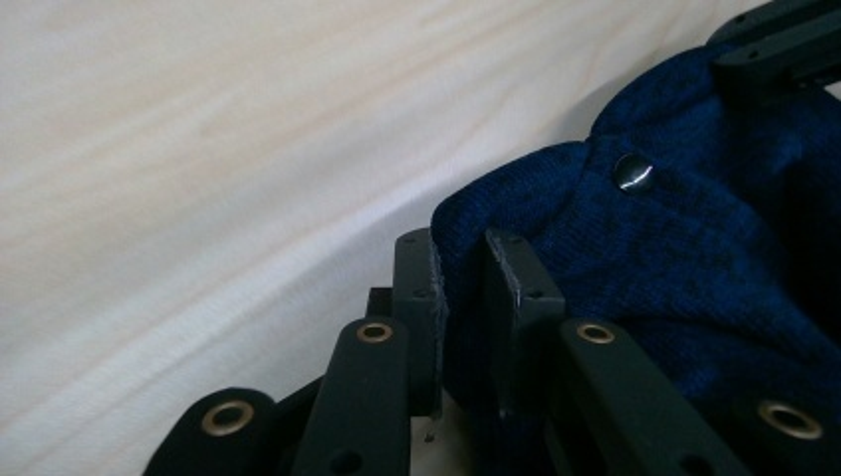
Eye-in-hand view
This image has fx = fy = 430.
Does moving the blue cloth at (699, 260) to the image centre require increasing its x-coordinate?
no
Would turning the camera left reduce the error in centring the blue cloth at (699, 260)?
no
